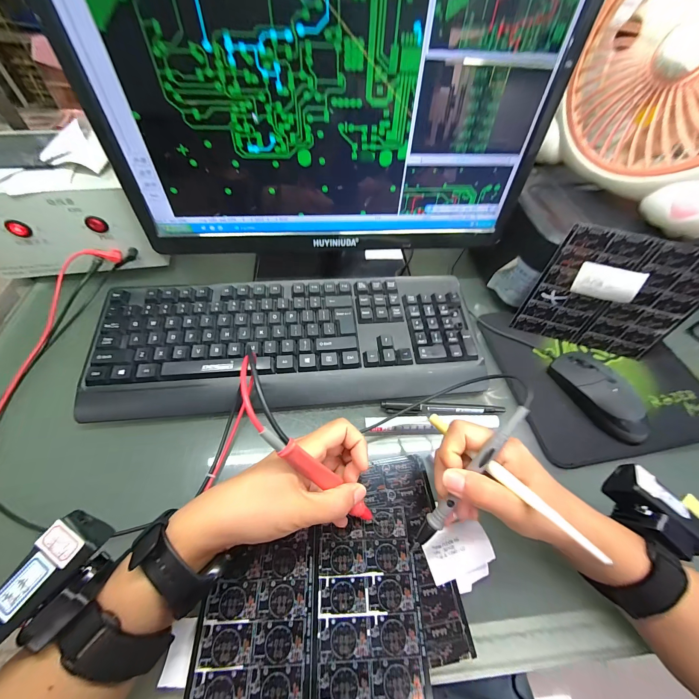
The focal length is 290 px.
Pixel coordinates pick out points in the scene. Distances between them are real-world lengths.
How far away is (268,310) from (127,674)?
0.985 ft

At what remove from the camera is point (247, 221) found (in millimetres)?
346

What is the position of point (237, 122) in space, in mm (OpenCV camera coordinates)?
(-105, -214, 277)

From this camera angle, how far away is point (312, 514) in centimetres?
20.6

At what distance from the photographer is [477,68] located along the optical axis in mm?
264

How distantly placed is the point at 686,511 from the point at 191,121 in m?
0.533

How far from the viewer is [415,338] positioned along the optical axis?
349 mm

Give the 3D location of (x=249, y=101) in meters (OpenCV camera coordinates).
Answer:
(-0.090, -0.225, 0.267)

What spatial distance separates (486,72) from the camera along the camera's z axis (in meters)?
0.266

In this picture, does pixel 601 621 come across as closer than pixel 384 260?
Yes

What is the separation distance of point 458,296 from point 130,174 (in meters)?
0.389

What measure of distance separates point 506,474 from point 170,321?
0.360m

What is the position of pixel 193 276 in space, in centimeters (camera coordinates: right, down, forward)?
(-23.9, -11.2, 45.0)

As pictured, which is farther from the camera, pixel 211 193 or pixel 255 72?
pixel 211 193

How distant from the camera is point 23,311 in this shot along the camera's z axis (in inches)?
15.04

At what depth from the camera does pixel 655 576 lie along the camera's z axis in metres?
0.204

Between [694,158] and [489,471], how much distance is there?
0.370 meters

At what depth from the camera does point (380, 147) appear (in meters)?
0.302

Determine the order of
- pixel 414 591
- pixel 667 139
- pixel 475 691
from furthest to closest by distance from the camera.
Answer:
1. pixel 475 691
2. pixel 667 139
3. pixel 414 591

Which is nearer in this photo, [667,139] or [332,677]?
[332,677]

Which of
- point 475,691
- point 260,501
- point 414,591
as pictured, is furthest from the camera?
point 475,691

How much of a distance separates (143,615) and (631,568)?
32.6 centimetres

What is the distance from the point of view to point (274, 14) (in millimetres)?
230
